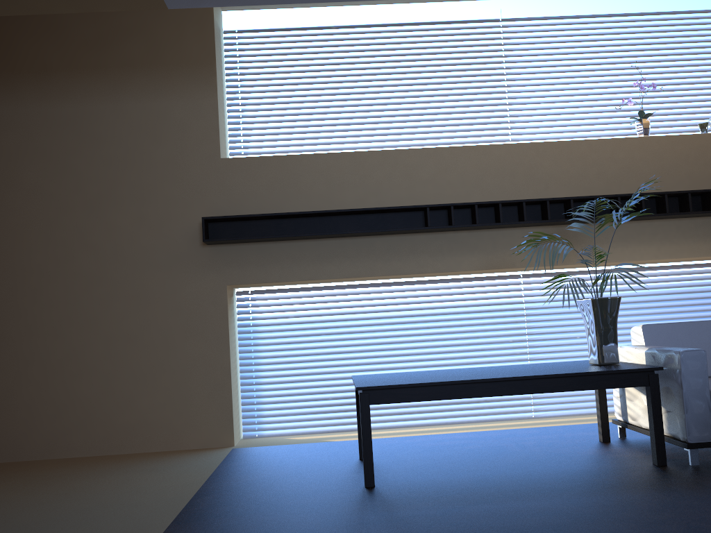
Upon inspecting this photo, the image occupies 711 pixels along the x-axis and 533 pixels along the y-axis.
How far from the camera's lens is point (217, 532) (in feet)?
9.95

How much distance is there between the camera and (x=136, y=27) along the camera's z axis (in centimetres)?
555

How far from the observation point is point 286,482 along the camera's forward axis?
12.9 ft

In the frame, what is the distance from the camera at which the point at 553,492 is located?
336cm

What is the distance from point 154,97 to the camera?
18.1 ft

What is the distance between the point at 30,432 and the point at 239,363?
185 cm

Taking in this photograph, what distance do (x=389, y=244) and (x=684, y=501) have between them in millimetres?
3116

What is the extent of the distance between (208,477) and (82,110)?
3.44 metres

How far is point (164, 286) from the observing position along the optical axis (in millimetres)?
5391

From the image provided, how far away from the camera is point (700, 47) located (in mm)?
6091

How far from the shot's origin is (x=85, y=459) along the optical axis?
5.13 m

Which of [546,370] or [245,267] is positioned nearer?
[546,370]

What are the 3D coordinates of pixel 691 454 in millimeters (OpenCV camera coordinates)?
(2038, 1040, 3729)

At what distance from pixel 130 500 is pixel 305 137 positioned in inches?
141

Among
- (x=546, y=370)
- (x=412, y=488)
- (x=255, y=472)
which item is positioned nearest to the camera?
(x=412, y=488)

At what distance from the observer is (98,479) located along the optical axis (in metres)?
4.37

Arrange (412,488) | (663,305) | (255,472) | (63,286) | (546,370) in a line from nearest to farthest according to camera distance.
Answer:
(412,488), (546,370), (255,472), (63,286), (663,305)

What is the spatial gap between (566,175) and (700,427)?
2.64 metres

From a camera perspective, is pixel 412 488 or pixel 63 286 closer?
pixel 412 488

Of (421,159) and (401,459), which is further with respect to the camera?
(421,159)

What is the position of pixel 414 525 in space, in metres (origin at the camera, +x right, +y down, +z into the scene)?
(0.28, 1.17, 2.96)

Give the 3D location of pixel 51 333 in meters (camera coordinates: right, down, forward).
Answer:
(-2.63, 0.44, 5.33)

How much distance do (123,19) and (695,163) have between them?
537 cm
